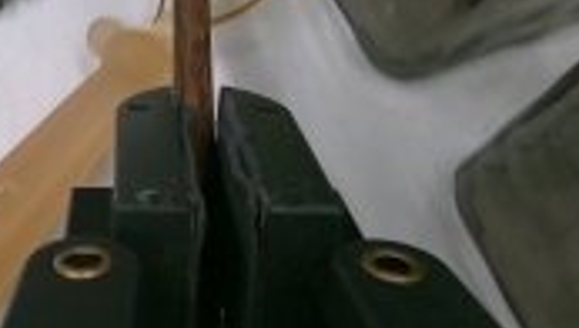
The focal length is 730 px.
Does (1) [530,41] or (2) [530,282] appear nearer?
(2) [530,282]

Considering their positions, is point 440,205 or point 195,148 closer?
point 195,148

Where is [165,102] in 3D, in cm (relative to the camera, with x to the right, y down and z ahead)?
(-1.6, -0.8, 9.6)

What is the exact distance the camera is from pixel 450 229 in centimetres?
15.4

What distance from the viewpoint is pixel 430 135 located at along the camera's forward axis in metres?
0.16

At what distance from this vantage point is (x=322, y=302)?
0.247 ft

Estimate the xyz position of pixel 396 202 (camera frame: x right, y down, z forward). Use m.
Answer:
(0.020, 0.007, 0.154)

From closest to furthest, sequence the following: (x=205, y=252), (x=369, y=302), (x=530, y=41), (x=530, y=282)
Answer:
(x=369, y=302), (x=205, y=252), (x=530, y=282), (x=530, y=41)

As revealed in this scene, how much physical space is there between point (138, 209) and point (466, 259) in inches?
3.69

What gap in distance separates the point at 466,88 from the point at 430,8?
29 mm

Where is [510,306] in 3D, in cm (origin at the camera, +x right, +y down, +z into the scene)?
(3.9, 2.6, 15.0)

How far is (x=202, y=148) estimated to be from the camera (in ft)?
0.32

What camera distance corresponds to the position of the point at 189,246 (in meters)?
0.07

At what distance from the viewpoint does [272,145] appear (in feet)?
0.28

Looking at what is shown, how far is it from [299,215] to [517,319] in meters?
0.09

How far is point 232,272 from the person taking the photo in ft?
0.27

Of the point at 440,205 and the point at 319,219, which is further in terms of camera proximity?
the point at 440,205

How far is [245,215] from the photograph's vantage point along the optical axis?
78mm

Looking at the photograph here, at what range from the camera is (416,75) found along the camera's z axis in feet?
0.53

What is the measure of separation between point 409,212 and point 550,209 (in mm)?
30

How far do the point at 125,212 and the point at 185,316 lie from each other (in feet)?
0.04

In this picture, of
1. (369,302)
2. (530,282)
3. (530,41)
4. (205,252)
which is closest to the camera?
(369,302)

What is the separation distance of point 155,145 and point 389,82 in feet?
0.29
